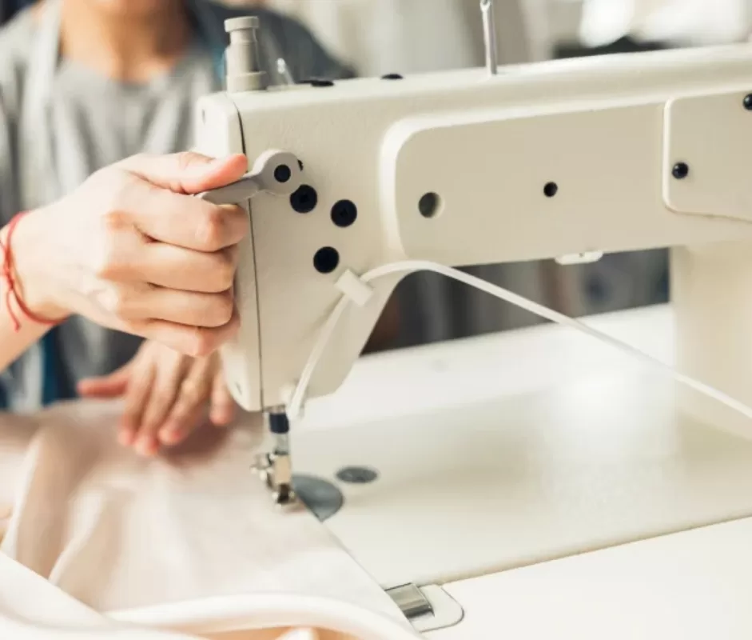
What would a ruler say the presser foot is, lengthwise in cm?
Answer: 3.2 centimeters
